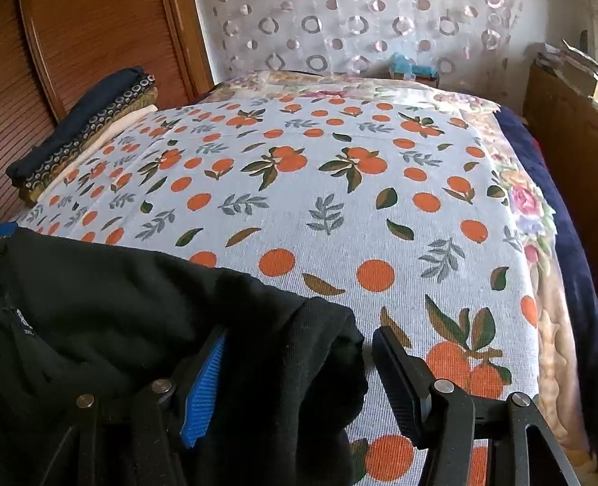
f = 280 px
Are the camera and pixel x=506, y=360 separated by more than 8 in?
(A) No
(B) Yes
A
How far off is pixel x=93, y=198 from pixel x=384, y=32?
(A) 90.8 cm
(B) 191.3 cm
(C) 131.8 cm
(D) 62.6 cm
B
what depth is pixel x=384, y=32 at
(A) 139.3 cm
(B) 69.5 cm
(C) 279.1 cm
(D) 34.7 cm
A
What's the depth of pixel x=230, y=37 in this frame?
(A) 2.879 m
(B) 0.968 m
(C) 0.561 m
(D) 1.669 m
D
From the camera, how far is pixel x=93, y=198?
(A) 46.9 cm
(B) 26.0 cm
B
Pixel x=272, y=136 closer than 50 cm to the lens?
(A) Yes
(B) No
A
